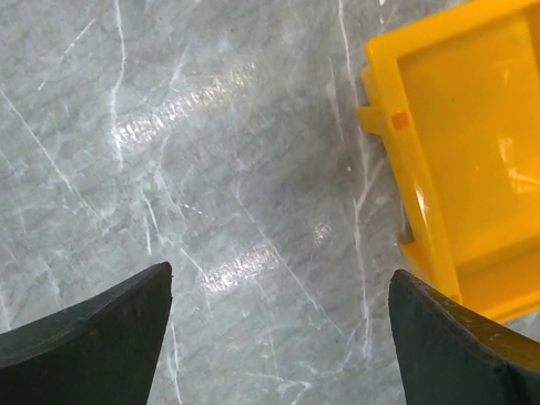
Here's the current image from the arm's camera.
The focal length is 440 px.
As for pixel <468, 7> and pixel <355, 135>, the farther away is pixel <355, 135>.
Pixel <146, 303> is at a depth of 127mm.
Relative to the camera, pixel <264, 13> sits at a depth of 247mm.
Looking through the camera, pixel <205, 226> is about 273mm away.
The distance from the camera to pixel <510, 10> is 172mm.
